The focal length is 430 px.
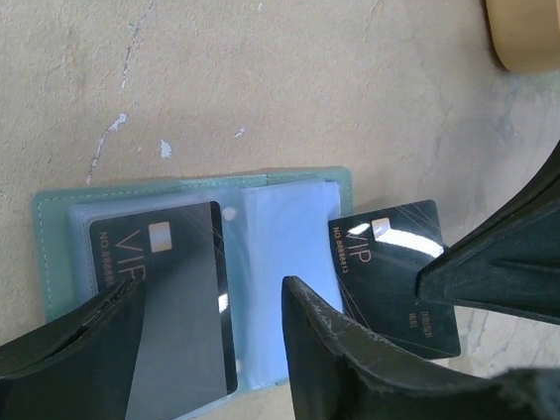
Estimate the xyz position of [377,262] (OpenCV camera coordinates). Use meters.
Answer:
(0.048, 0.027, 0.221)

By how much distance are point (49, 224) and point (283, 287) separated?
0.09 metres

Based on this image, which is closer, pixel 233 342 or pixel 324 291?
pixel 233 342

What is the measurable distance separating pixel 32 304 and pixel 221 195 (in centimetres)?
8.2

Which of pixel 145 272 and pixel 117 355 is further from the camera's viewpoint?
pixel 145 272

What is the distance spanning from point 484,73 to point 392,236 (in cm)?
16.4

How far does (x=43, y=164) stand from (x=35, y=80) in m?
0.03

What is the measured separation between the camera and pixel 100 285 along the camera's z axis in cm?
14.5

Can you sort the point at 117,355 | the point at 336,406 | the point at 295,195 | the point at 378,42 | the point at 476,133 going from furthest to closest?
the point at 476,133 > the point at 378,42 > the point at 295,195 > the point at 117,355 > the point at 336,406

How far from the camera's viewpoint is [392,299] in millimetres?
223

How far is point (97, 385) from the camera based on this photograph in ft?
0.30

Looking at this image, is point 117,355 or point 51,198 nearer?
point 117,355

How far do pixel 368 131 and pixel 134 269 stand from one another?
0.15m

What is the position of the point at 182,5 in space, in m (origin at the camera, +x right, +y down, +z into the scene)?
(-0.040, -0.084, 0.171)

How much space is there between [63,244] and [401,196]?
19.4cm

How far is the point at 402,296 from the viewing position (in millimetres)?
223

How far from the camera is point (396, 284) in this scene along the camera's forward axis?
0.730ft

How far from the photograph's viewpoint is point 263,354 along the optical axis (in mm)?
195

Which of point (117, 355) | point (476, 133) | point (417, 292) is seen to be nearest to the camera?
point (117, 355)

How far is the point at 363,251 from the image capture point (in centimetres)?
22.0

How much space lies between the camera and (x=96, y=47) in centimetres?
15.2

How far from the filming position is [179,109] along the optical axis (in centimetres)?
17.4

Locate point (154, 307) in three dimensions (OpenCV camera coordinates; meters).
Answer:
(-0.048, 0.037, 0.158)
